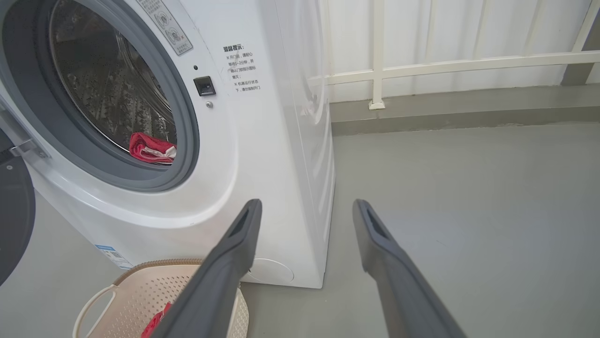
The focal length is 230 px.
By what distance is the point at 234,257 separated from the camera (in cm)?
6.7

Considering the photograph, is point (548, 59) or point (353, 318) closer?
point (353, 318)

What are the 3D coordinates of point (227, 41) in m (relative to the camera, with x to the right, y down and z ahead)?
(-0.069, -0.123, 0.220)

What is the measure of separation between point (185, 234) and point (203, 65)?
325 millimetres

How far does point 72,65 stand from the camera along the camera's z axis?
40.5 cm

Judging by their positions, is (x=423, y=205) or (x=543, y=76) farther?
(x=543, y=76)

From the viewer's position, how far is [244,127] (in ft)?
0.896

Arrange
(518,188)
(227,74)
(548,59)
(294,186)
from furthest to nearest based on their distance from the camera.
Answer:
1. (548,59)
2. (518,188)
3. (294,186)
4. (227,74)

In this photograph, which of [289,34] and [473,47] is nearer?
[289,34]

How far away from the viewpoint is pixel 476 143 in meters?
0.810

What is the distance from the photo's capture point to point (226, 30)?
21.4cm

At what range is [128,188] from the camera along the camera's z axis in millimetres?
414

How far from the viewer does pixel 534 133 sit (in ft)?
2.584

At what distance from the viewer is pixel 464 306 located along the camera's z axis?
41.6 centimetres

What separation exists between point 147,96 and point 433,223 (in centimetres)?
80.1

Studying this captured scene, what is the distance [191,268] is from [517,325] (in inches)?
23.90

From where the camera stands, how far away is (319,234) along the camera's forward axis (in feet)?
1.512

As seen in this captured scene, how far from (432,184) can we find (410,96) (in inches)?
21.66

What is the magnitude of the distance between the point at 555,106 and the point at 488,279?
0.785m

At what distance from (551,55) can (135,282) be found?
1479 mm

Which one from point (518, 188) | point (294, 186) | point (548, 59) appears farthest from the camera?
point (548, 59)

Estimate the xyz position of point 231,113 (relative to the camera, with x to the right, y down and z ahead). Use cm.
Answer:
(-7.9, -6.4, 26.6)

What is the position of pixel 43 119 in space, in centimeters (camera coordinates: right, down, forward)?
(-42.6, -8.3, 36.0)
